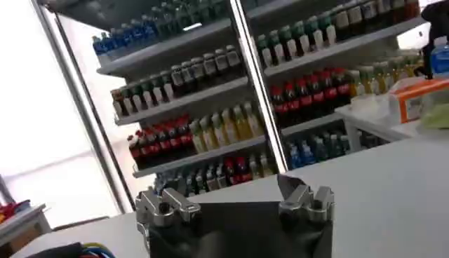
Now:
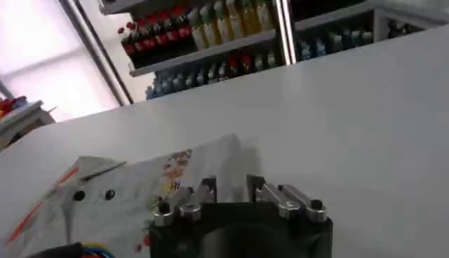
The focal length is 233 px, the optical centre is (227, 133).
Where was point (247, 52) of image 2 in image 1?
[241, 154]
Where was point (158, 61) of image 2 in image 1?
[160, 163]
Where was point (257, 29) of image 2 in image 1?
[249, 135]
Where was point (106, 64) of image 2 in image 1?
[110, 165]
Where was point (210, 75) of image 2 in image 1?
[208, 175]
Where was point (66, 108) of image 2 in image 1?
[62, 208]
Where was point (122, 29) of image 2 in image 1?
[131, 136]
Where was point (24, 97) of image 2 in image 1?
[28, 201]
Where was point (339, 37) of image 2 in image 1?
[321, 140]
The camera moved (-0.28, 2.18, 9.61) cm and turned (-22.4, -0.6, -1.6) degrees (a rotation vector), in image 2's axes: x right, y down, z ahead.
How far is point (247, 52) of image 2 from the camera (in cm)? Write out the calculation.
In image 1: (241, 154)
Lens distortion: small
Without the rotation = (241, 154) rotated by (22.4, 0.6, 1.6) degrees = (245, 61)
Parallax in y = 61 − 52 = 9 px, too small to triangulate
Depth by eye ≈ 140.8 cm
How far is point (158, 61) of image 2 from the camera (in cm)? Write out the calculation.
In image 1: (160, 163)
Lens distortion: small
Without the rotation = (160, 163) rotated by (22.4, 0.6, 1.6) degrees = (161, 68)
Parallax in y = 68 − 61 = 7 px, too small to triangulate
Depth by eye ≈ 134.0 cm
